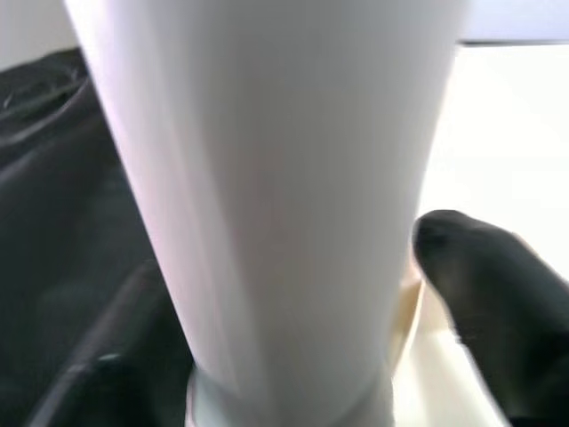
the surface at (167, 147) depth value (meters): 0.045
the surface at (269, 119) z distance from camera (meters): 0.043
the surface at (260, 160) camera depth (meters): 0.045
